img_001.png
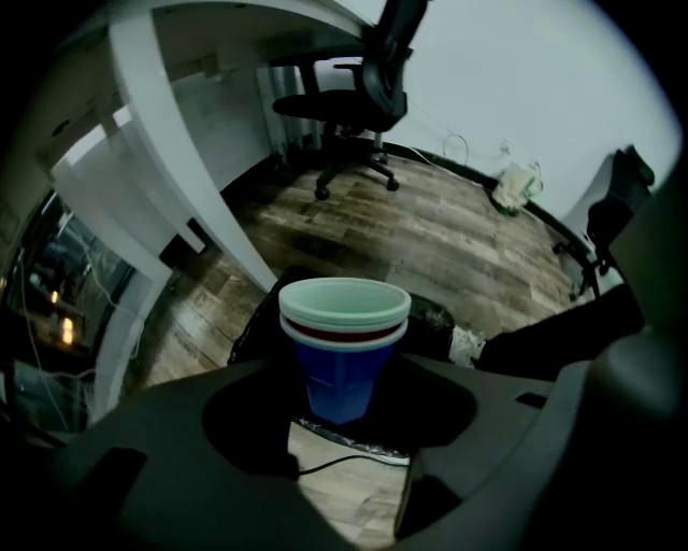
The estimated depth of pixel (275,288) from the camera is 0.23 m.
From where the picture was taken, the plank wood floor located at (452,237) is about 0.68 m away.
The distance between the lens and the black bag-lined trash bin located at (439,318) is 0.20 m.
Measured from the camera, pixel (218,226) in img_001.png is 0.25 m away.
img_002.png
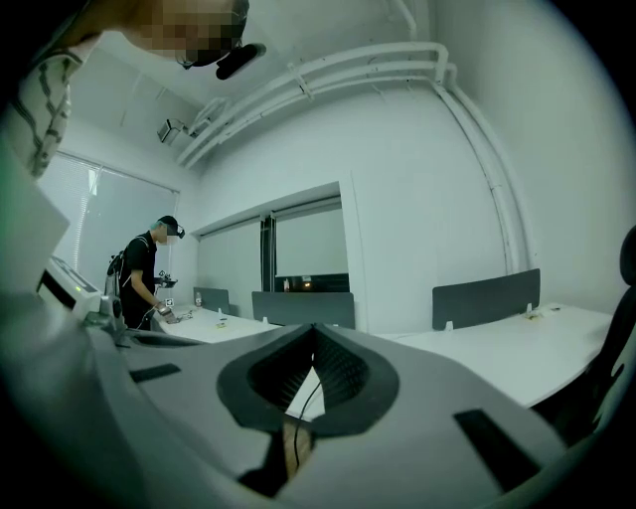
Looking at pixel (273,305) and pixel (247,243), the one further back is pixel (247,243).
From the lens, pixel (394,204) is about 0.87 m away.
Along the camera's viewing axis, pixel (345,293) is 0.83 m out.
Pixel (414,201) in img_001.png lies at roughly 0.80 m from the camera.
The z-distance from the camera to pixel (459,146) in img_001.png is 0.83 m.
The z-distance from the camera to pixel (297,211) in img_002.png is 1.33 m.
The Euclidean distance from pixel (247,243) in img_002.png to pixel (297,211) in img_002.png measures 0.62 m.
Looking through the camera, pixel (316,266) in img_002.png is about 1.22 m away.
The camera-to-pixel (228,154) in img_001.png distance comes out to 0.65 m.
